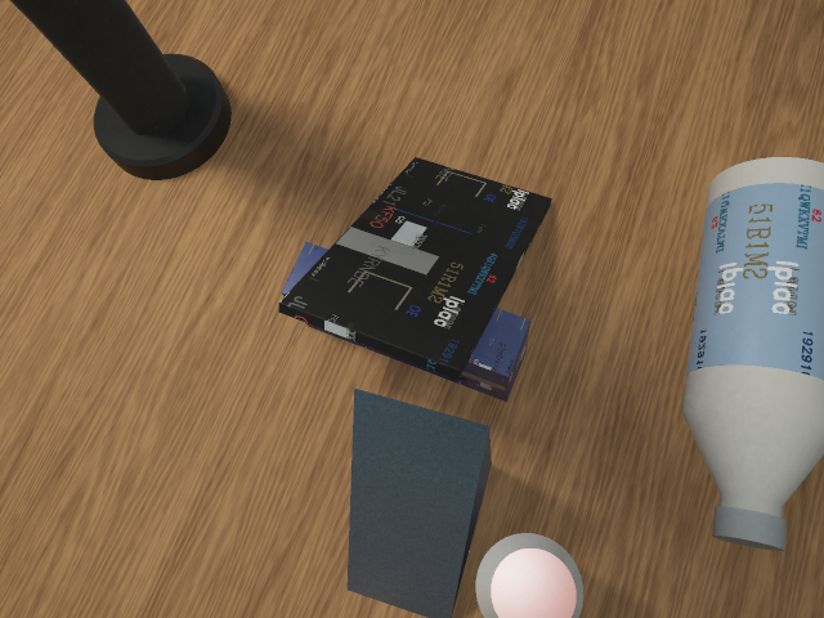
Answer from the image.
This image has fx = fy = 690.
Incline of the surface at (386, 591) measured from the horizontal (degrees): 54
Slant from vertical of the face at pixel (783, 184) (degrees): 78
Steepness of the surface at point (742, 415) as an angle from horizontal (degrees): 41
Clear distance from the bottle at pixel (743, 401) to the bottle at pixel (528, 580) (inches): 2.7
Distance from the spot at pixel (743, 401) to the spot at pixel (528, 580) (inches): 5.4
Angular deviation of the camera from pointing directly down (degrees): 21
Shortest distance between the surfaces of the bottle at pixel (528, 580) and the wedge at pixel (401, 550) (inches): 0.3
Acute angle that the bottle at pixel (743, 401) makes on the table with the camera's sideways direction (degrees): 76
